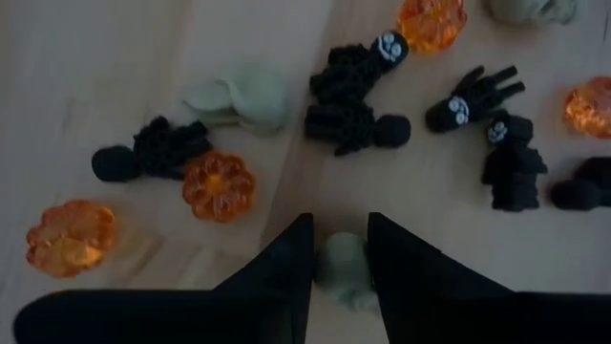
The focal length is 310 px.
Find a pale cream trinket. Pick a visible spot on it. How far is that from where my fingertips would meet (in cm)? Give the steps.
Where the fingertips would meet: pixel (336, 227), depth ~ 10.9 cm
Pale cream trinket: pixel (346, 275), depth ~ 9.2 cm
Forward = object depth - fingertip depth = 9.2 - 10.9 = -1.7 cm
Right of the fingertips ~ 0.1 cm
Down from the fingertips ~ 1.2 cm
Straight-line distance = sqrt(forward**2 + right**2 + down**2) = sqrt((-1.7)**2 + 0.1**2 + 1.2**2) = 2.1 cm
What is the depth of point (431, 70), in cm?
11.3
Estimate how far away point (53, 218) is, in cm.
9.3
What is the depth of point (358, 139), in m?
0.10
